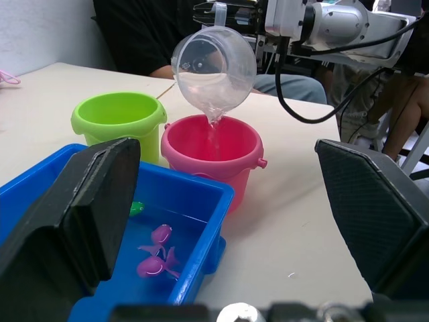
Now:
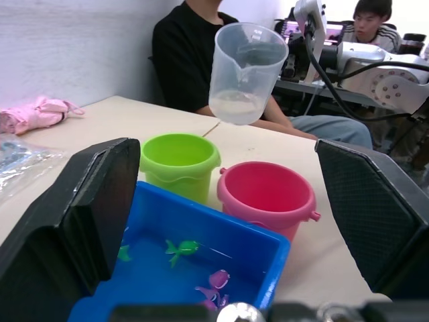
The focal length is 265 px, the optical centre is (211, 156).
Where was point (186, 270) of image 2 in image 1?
[130, 230]
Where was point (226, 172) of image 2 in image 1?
[169, 127]
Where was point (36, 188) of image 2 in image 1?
out of view
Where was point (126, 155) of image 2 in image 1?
on the gripper
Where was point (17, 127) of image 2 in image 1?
out of view
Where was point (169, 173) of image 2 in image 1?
[105, 131]
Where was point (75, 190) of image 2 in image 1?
on the gripper
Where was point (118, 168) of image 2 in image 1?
on the gripper
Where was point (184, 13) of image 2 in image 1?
out of view
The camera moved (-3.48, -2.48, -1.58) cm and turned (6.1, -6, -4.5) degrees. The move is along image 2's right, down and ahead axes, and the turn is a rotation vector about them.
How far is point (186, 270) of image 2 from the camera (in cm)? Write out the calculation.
Match in image 1: (130, 230)
Lens distortion: small
With the camera's turn undone = (130, 230) rotated by (-6.1, 6, 4.5) degrees = (151, 253)
Disparity in x = 151 - 186 = -35 px
Pixels from centre = 151 - 211 = -60 px
Depth = (focal length * move right - pixels from centre * move ahead) / disparity = (265 * (-3.48) - (-60) * (-1.58)) / (-35) = (-922.2 - 94.8) / (-35) = -1017 / (-35) = 29.1 cm
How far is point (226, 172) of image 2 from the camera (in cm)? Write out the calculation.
Match in image 1: (169, 127)
Lens distortion: small
With the camera's turn undone = (169, 127) rotated by (-6.1, 6, 4.5) degrees = (199, 153)
Disparity in x = 199 - 226 = -27 px
Pixels from centre = 199 - 211 = -12 px
Depth = (focal length * move right - pixels from centre * move ahead) / disparity = (265 * (-3.48) - (-12) * (-1.58)) / (-27) = (-922.2 - 18.96) / (-27) = -941.16 / (-27) = 34.9 cm
